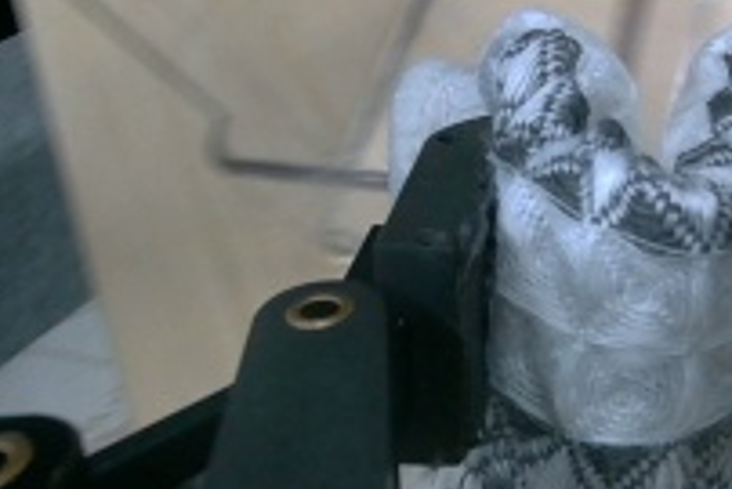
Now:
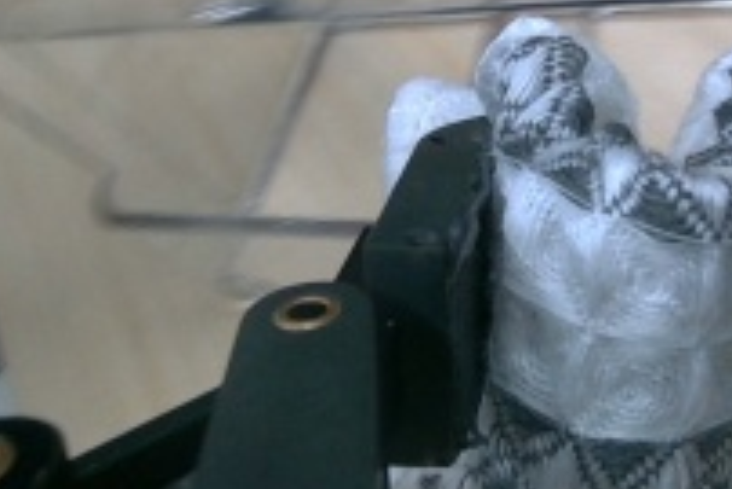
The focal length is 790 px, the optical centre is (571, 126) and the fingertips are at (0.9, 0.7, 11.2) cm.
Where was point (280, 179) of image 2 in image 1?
[382, 133]
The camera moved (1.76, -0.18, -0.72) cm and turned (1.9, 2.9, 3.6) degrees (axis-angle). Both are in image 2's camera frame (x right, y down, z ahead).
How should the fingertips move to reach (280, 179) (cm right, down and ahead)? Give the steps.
Match in image 1: (382, 133)
Lens distortion: small
Corrected for the turn = (382, 133) rotated by (-1.9, -2.9, -3.6) degrees = (341, 173)
Parallax in x = 341 - 280 = 61 px
Pixels from centre = 341 - 571 = -230 px
Depth = (focal length · move right - pixels from centre · move ahead) / parallax = (790 · 1.76 - (-230) · (-0.72)) / 61 = (1390.4 - 165.6) / 61 = 1224.8 / 61 = 20.1 cm
Right of the camera = (x - centre x) · depth / focal length = (280 - 571) · 20.1 / 790 = -7.4 cm
Down from the camera = (y - centre y) · depth / focal length = (179 - 126) · 20.1 / 790 = 1.3 cm
Offset = (right, down, depth) - fingertips = (-7.4, 1.3, 20.1) - (0.9, 0.7, 11.2) = (-8.3, 0.6, 8.9) cm
Would the fingertips close on that exact spot? no
